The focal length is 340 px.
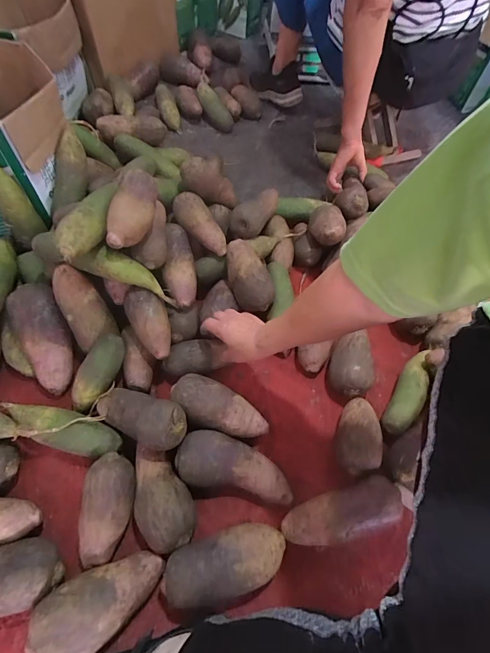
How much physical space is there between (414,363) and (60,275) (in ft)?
2.098

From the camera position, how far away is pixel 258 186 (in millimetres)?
918

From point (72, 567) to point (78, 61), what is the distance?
1167 millimetres

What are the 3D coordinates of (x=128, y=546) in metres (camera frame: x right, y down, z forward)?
(-0.169, 0.320, 0.500)

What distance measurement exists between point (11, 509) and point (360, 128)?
95.4 centimetres

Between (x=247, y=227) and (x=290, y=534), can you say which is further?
(x=247, y=227)

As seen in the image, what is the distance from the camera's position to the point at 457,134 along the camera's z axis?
0.202 meters

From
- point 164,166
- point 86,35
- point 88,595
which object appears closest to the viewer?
point 88,595

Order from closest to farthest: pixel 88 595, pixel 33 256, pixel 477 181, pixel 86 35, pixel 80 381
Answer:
1. pixel 477 181
2. pixel 88 595
3. pixel 80 381
4. pixel 33 256
5. pixel 86 35

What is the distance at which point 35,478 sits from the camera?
21.21 inches

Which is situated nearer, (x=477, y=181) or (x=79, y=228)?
(x=477, y=181)

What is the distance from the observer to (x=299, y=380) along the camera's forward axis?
0.644 meters

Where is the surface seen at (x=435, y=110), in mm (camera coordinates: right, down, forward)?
(634, -720, 1148)

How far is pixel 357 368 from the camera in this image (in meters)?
0.593

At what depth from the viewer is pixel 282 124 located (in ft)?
3.661

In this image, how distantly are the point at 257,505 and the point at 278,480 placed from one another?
56mm

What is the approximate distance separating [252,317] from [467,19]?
822 millimetres

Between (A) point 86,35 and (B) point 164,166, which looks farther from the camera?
(A) point 86,35

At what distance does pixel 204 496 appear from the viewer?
0.530m

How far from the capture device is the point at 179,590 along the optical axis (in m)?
0.414

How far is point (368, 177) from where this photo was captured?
35.68 inches

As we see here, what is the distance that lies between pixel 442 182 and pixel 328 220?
496 millimetres

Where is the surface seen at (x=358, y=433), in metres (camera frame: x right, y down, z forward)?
(0.179, 0.168, 0.540)
